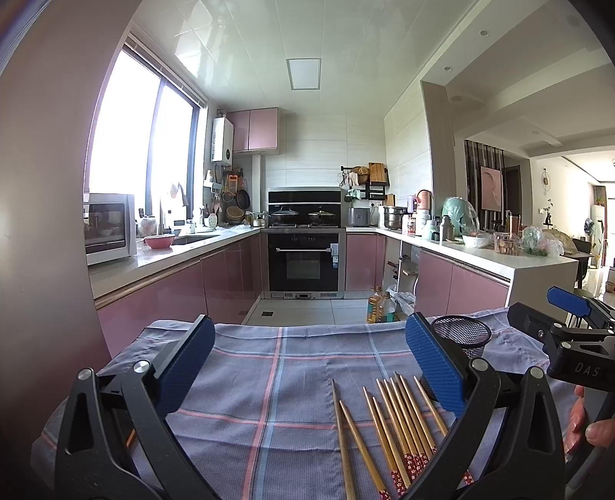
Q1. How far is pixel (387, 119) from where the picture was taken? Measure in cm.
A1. Around 266.8 centimetres.

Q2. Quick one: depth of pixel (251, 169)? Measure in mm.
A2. Around 2908 millimetres.

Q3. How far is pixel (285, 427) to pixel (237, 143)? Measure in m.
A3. Around 2.975 metres.

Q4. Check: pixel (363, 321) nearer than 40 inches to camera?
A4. No.

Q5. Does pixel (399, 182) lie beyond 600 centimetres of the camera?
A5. No.

